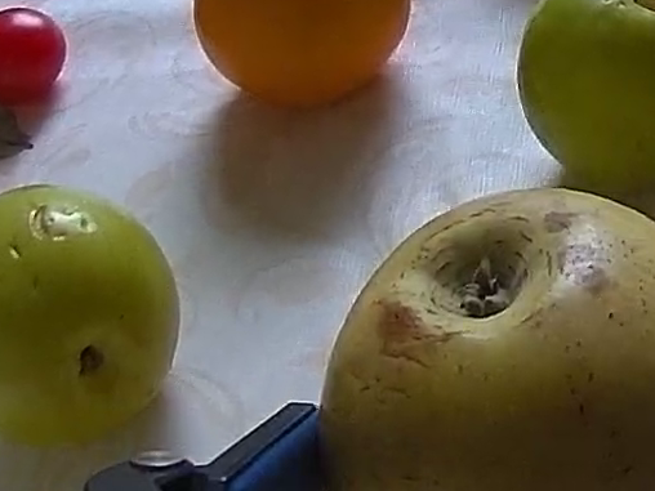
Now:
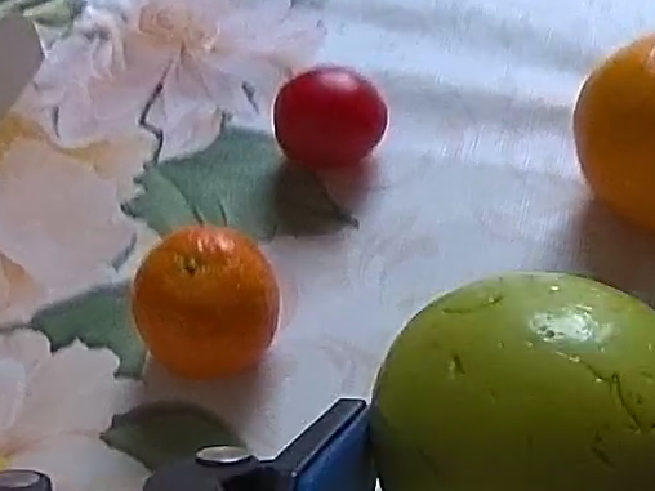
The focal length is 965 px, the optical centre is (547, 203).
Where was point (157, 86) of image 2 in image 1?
out of view
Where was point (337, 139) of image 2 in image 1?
[14, 73]
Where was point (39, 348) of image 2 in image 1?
out of view
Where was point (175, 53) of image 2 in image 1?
out of view
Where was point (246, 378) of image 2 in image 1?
out of view
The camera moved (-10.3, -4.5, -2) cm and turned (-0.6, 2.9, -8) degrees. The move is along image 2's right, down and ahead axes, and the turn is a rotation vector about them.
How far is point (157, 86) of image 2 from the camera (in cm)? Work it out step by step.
In image 1: out of view, so can't triangulate
Depth by eye ~ 28.9 cm
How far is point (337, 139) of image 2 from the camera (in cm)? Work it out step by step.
In image 1: (14, 73)
Lens distortion: too large to triangulate
Depth by eye ~ 25.8 cm
